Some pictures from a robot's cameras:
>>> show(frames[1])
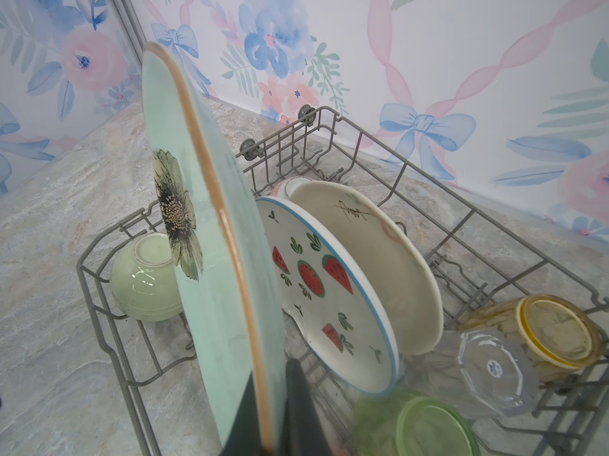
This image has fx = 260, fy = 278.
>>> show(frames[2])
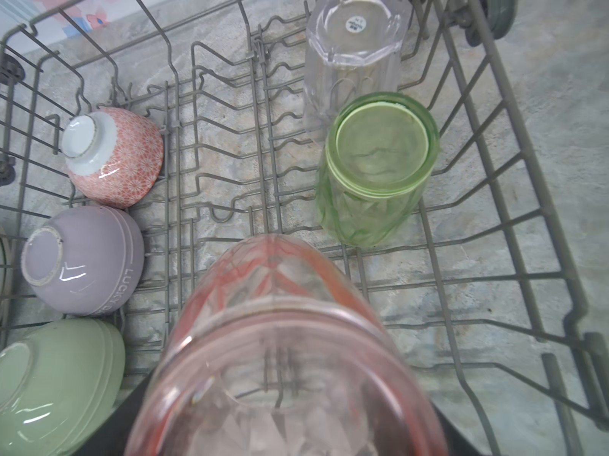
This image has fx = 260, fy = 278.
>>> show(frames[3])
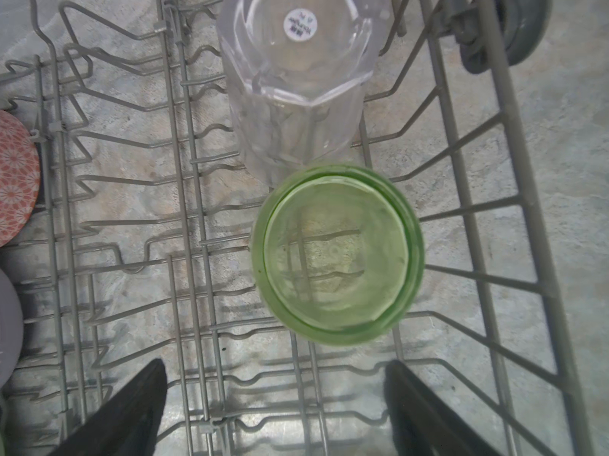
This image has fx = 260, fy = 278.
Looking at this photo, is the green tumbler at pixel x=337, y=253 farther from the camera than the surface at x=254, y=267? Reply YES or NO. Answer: YES
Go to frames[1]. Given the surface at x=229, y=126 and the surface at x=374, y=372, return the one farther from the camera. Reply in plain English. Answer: As for the surface at x=229, y=126 and the surface at x=374, y=372, the farther away is the surface at x=229, y=126.
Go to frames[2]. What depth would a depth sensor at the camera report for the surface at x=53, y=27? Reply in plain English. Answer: In camera coordinates, the surface at x=53, y=27 has a depth of 37.7 cm.
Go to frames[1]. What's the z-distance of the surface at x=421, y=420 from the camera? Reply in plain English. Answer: Seen from the camera, the surface at x=421, y=420 lies at a depth of 22.1 cm.
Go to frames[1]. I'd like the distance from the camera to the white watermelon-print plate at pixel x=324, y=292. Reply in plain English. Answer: Judging by eye, the white watermelon-print plate at pixel x=324, y=292 is 24.9 cm from the camera.
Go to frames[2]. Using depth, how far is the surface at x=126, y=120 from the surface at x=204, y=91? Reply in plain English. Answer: From the surface at x=126, y=120 to the surface at x=204, y=91 it is 9.2 cm.
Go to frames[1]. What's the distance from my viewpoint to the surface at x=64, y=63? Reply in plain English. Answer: The camera is separated from the surface at x=64, y=63 by 49.7 cm.
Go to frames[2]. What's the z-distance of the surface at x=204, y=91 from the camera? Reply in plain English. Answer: From the lens, the surface at x=204, y=91 is about 29.1 cm away.
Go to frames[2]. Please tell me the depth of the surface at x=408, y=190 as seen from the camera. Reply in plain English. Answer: The range from the camera to the surface at x=408, y=190 is 15.0 cm.
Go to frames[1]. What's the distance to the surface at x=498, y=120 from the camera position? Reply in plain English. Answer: The surface at x=498, y=120 sits 40.8 cm from the camera.
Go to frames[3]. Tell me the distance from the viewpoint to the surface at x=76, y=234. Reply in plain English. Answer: The surface at x=76, y=234 lies at roughly 18.9 cm from the camera.
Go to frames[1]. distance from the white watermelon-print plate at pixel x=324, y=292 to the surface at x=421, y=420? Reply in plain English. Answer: Straight-line distance, the white watermelon-print plate at pixel x=324, y=292 to the surface at x=421, y=420: 12.1 cm.
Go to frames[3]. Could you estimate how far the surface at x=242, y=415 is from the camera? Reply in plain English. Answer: The camera sees the surface at x=242, y=415 at a depth of 18.5 cm.
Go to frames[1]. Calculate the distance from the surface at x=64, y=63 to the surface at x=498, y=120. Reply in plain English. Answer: In the real scene, the surface at x=64, y=63 and the surface at x=498, y=120 are separated by 82.5 cm, point to point.
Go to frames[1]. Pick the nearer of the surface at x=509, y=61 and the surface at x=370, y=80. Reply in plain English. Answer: Between the surface at x=370, y=80 and the surface at x=509, y=61, the nearer to the camera turns out to be the surface at x=509, y=61.
